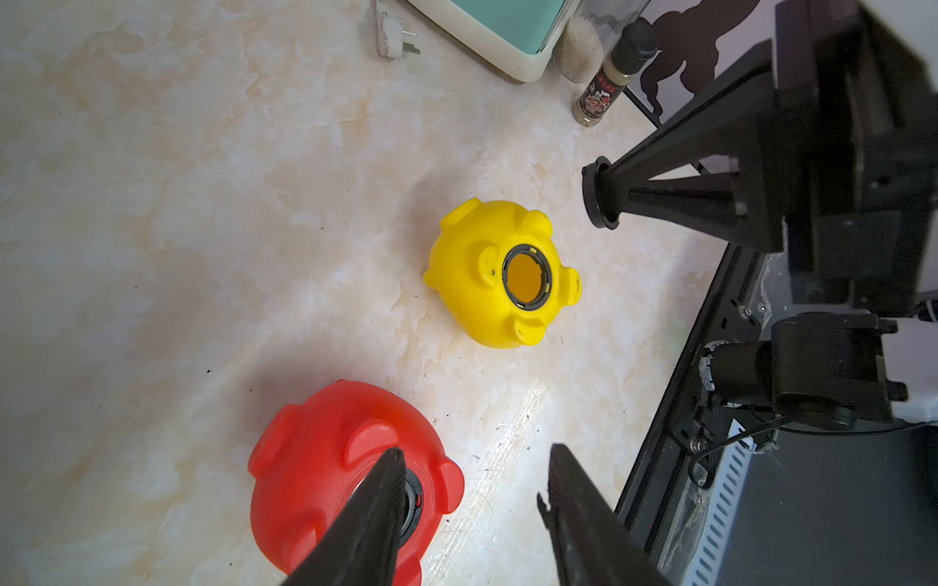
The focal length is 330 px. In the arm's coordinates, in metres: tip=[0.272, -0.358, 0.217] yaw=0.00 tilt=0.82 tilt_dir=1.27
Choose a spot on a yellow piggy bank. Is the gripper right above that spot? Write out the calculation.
Yellow piggy bank: at (496, 273)
Spot straight below the gripper: (415, 426)
Offset right in the image ≈ 0.050 m
Offset up in the image ≈ 0.092 m
Image right, in the arm's axes = (cos(yaw), sin(yaw)) = (cos(0.00), sin(0.00)) = (1.000, 0.000)
Image up, in the arm's axes = (-sin(yaw), cos(yaw)) = (0.000, 1.000)
Move = offset right × image right + offset up × image up = 0.050 × (1.000, 0.000) + 0.092 × (0.000, 1.000) = (0.050, 0.092) m
Goal = tip + move = (0.272, -0.358) + (0.050, 0.092) = (0.322, -0.266) m
Distance to move = √(0.050² + 0.092²) = 0.105 m
Lined up (within 0.02 m)? 0.105 ≥ 0.02, so no
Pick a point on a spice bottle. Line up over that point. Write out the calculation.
Spice bottle: at (636, 45)
Spot straight below the gripper: (415, 426)
Offset right in the image ≈ 0.205 m
Offset up in the image ≈ 0.330 m
Image right, in the arm's axes = (cos(yaw), sin(yaw)) = (cos(0.00), sin(0.00)) = (1.000, 0.000)
Image up, in the arm's axes = (-sin(yaw), cos(yaw)) = (0.000, 1.000)
Move = offset right × image right + offset up × image up = 0.205 × (1.000, 0.000) + 0.330 × (0.000, 1.000) = (0.205, 0.330) m
Goal = tip + move = (0.272, -0.358) + (0.205, 0.330) = (0.477, -0.028) m
Distance to move = √(0.205² + 0.330²) = 0.388 m
Lined up to begin with (within 0.02 m)? 0.388 ≥ 0.02, so no
